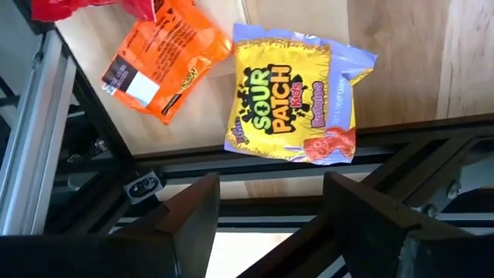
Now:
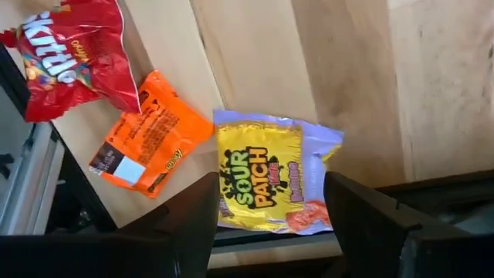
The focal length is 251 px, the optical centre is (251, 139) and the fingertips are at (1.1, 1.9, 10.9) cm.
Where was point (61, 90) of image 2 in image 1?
out of view
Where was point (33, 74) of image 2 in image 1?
out of view
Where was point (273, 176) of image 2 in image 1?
[295, 98]
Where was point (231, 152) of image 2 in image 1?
[252, 70]
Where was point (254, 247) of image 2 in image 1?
[265, 177]
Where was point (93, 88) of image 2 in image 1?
out of view
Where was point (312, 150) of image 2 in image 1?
[341, 70]
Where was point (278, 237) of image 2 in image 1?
[292, 167]
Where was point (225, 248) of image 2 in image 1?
[237, 176]
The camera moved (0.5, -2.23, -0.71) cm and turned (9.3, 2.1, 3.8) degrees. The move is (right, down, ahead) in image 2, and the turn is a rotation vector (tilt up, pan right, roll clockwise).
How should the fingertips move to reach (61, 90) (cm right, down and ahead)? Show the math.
Same point in image 1: out of view, so can't triangulate
Depth ≈ 13.2 cm
Right of the camera = (x - centre x) · depth / focal length = (61 - 251) · 13.2 / 251 = -10.0 cm
Down from the camera = (y - centre y) · depth / focal length = (90 - 139) · 13.2 / 251 = -2.6 cm
From the fingertips = (right, down, depth) - fingertips = (-10.0, -2.6, 13.2) - (1.1, 1.9, 10.9) = (-11.1, -4.5, 2.3) cm
If I closed now, would that point be between the fingertips? no
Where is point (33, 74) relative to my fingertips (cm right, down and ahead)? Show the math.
Same point in image 1: out of view, so can't triangulate
Depth ≈ 12.3 cm
Right of the camera = (x - centre x) · depth / focal length = (33 - 251) · 12.3 / 251 = -10.7 cm
Down from the camera = (y - centre y) · depth / focal length = (74 - 139) · 12.3 / 251 = -3.2 cm
From the fingertips = (right, down, depth) - fingertips = (-10.7, -3.2, 12.3) - (1.1, 1.9, 10.9) = (-11.8, -5.1, 1.4) cm
If I closed now, would that point be between the fingertips? no
